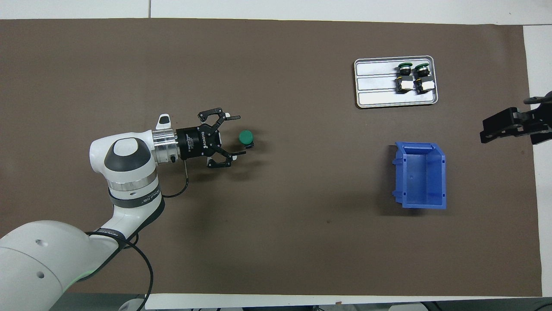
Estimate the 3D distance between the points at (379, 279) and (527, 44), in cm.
82.5
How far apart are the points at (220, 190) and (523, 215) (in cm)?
86.8
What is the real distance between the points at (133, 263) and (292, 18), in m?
0.84
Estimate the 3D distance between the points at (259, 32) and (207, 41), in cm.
15.8
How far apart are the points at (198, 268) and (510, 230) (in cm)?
89.0
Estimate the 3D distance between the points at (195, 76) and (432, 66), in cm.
70.5
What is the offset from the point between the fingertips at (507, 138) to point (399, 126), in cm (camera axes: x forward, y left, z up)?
33.1, 5.4, 5.4
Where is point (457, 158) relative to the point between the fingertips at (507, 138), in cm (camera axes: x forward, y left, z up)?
32.4, -11.0, -4.0
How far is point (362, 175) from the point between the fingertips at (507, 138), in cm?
37.1
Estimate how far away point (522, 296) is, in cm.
81.7
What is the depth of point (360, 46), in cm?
88.0
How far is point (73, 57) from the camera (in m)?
0.88
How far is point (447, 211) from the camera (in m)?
0.84
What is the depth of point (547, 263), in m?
0.83
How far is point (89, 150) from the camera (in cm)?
62.3
